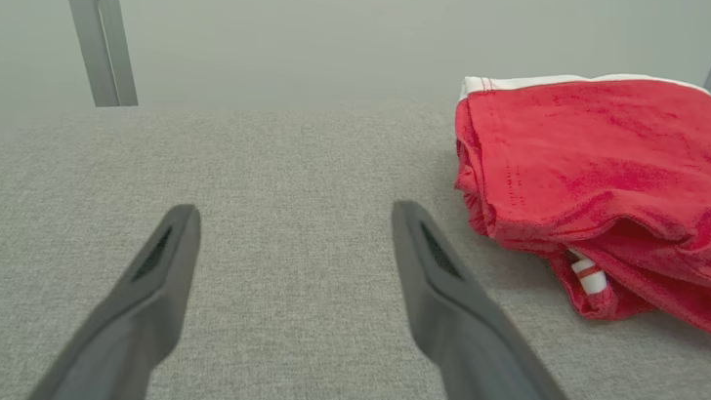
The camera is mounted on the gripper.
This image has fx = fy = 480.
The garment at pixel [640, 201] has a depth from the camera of 235 mm.
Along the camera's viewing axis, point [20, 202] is 292 mm out.
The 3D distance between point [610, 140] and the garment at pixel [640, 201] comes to 75 mm.
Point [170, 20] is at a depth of 684 mm.
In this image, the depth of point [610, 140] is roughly 298 mm.
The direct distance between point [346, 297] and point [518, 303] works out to 86 mm.
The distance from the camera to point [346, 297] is 251 mm.
